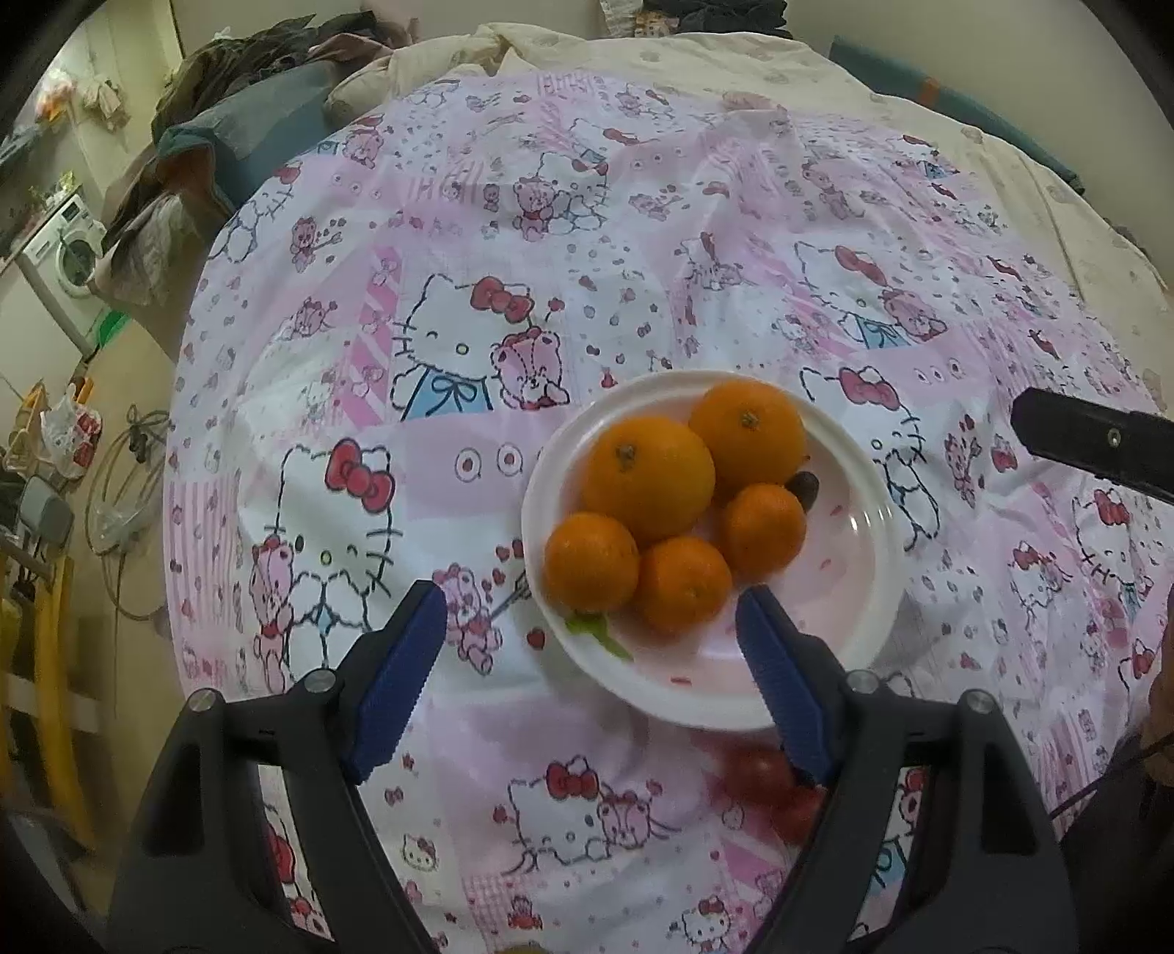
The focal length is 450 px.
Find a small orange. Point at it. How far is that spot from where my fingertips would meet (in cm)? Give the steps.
Where the fingertips would meet: at (588, 588), depth ≈ 13.1 cm
Small orange: at (650, 472), depth ≈ 19.2 cm
Ahead = object depth − fingertip depth = 19.2 − 13.1 = 6.1 cm
Right of the fingertips ≈ 2.6 cm
Down from the fingertips ≈ -3.4 cm
Total distance = √(ahead² + right² + down²) = √(6.1² + 2.6² + (-3.4)²) = 7.5 cm
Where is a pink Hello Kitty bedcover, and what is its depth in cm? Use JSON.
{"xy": [491, 253], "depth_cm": 32.2}
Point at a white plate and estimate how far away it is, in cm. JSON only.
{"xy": [841, 591], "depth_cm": 20.4}
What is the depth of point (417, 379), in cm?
25.4
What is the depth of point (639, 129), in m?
0.462
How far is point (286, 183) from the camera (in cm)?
27.3
